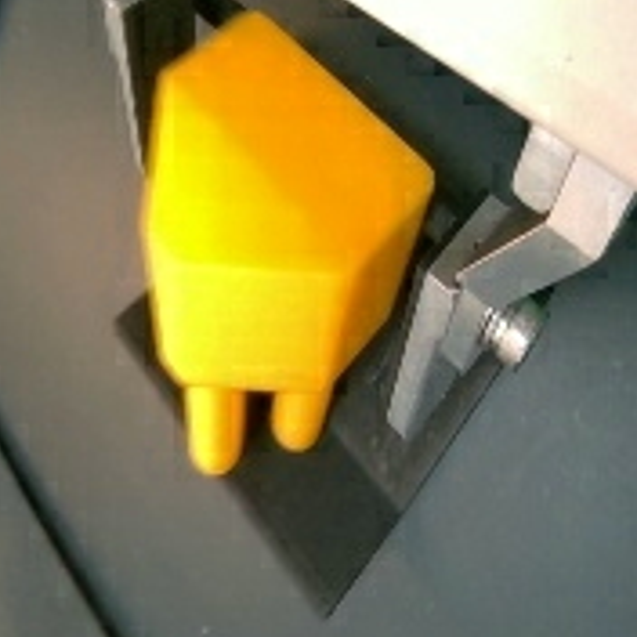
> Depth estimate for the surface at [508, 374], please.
197mm
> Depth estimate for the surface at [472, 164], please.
200mm
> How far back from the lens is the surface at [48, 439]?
294mm
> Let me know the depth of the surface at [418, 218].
136mm
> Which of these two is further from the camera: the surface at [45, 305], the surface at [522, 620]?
The surface at [45, 305]
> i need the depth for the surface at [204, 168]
127mm
